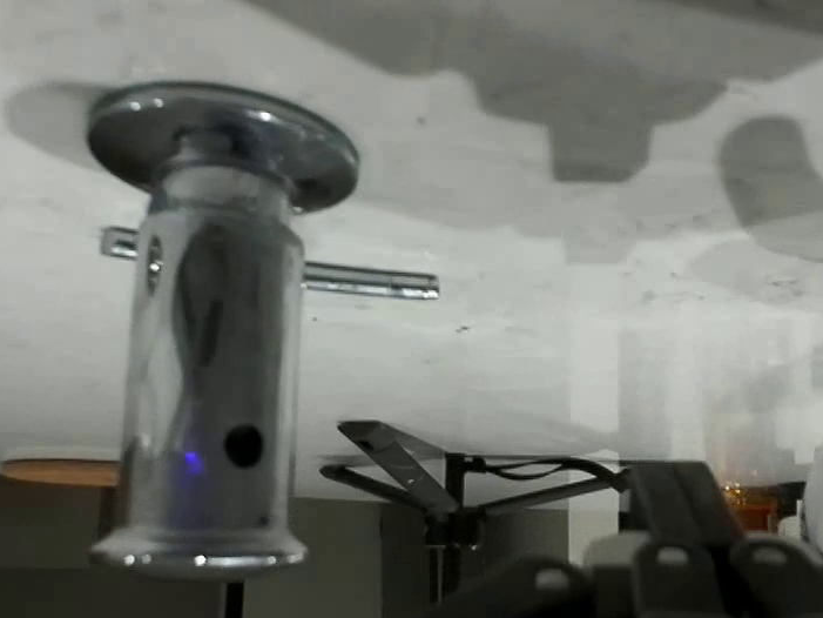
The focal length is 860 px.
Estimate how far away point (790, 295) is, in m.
0.257
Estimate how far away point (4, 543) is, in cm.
432.7
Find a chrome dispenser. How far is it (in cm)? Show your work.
Location: (218, 364)
Opposite edges: (223, 85), (223, 576)
Apparent span = 576 - 85 = 491 px
True span ≈ 8.3 cm
Depth = focal length * true span / apparent span = 860 * 8.3 / 491 = 14.5 cm
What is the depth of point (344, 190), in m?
0.177
